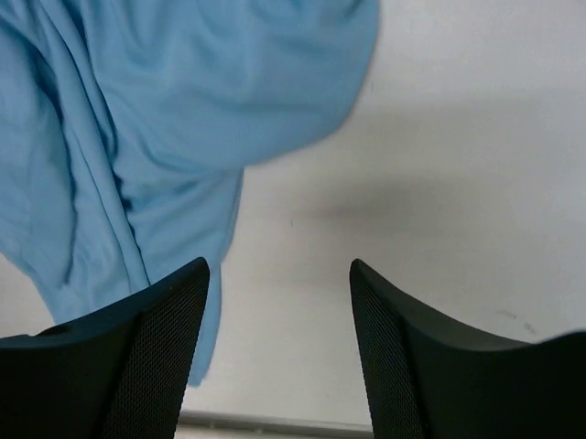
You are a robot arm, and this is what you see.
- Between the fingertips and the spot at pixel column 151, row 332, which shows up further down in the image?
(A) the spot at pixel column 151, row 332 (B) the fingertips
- (A)
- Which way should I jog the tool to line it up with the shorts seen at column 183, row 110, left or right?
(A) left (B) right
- (A)
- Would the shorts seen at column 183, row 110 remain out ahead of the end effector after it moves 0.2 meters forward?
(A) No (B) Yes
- (A)
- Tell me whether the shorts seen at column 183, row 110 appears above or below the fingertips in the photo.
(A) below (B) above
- (B)
